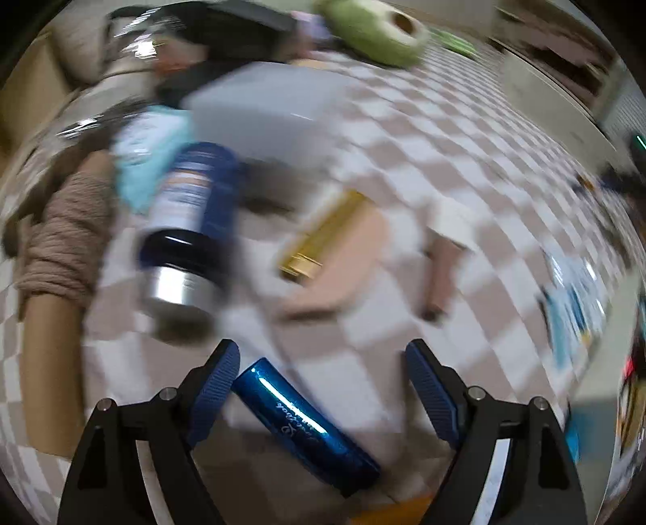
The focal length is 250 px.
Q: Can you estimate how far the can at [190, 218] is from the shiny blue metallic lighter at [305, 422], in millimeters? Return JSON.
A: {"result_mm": 98}
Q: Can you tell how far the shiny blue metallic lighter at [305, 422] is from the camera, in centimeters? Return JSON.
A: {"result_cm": 9.0}
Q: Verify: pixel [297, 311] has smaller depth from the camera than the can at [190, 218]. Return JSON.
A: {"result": false}
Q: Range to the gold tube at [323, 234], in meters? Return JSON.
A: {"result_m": 0.140}
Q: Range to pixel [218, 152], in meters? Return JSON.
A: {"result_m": 0.113}
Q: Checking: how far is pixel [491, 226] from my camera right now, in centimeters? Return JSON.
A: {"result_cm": 16.3}
